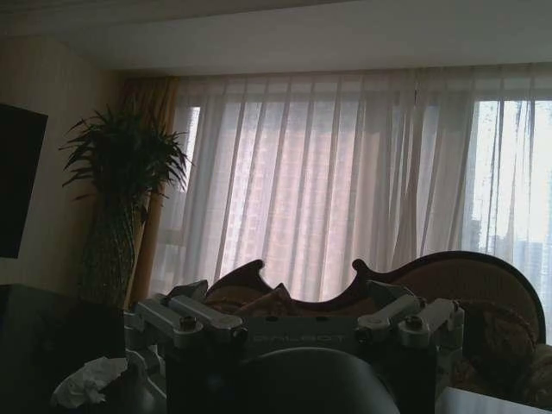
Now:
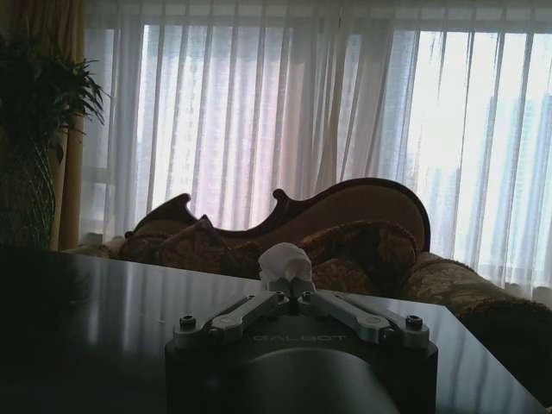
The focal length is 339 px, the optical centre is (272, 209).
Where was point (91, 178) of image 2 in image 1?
[165, 240]
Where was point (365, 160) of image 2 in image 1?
[448, 232]
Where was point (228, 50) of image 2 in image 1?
[303, 123]
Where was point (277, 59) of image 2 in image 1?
[352, 130]
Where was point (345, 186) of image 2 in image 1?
[434, 259]
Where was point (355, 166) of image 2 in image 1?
[437, 237]
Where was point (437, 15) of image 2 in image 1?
[522, 84]
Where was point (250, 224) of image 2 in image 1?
[320, 295]
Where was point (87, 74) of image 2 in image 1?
[176, 144]
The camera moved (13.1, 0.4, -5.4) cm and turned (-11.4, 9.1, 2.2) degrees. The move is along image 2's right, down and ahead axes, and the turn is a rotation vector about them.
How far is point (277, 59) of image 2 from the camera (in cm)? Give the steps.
In image 1: (352, 130)
Lens distortion: small
With the camera's turn undone = (352, 130) rotated by (11.4, -9.1, -2.2) degrees = (296, 55)
Shift in x = 296 − 277 = 19 px
Pixels from centre = 296 − 272 = 24 px
Depth = (focal length × move right − pixels from centre × move ahead) / shift = (339 × 13.1 − 24 × (-5.4)) / 19 = (4440.9 − (-129.6)) / 19 = 4570.5 / 19 = 240.6 cm
